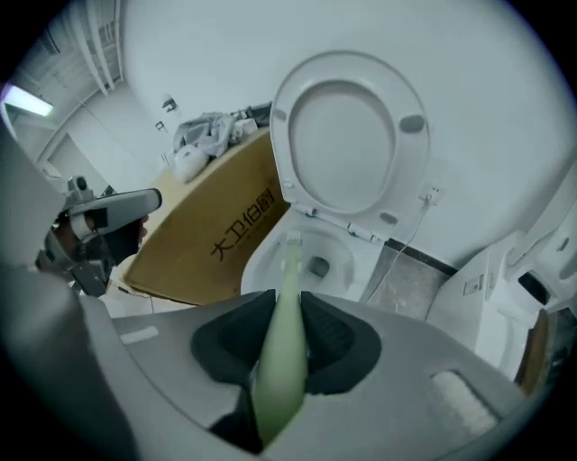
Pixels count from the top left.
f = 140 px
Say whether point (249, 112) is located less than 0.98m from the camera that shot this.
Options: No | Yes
Yes

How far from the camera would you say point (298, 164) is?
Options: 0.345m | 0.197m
0.345m

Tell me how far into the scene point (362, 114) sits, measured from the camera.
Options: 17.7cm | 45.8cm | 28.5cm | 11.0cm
17.7cm

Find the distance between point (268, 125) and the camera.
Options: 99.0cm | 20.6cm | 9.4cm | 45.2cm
45.2cm

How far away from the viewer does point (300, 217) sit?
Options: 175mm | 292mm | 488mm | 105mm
488mm

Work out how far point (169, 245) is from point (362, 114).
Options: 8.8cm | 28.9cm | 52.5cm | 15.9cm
52.5cm

